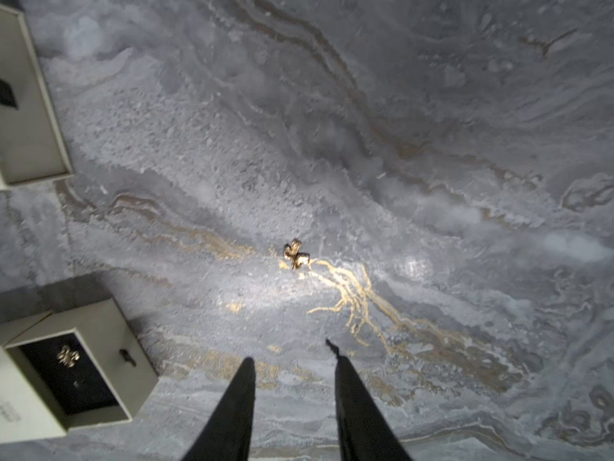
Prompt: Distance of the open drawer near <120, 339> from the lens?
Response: about 18.3 cm

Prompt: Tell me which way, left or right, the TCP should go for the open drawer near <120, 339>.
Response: left

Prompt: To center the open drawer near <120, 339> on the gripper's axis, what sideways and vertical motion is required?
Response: 12.7 cm left; 6.1 cm down

